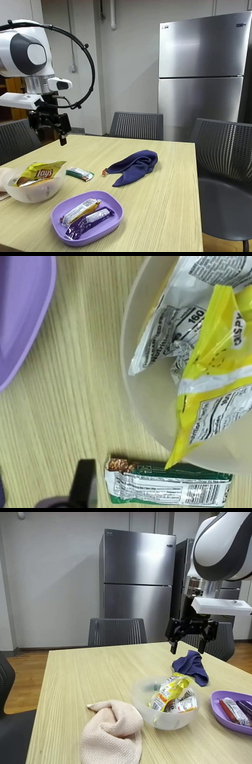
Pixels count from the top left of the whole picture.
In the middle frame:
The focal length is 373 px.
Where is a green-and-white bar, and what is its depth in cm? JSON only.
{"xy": [170, 486], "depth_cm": 36.9}
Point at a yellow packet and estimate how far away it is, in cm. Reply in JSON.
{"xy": [246, 367], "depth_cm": 22.5}
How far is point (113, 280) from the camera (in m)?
0.303
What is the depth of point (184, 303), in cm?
24.3
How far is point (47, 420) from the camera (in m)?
0.356
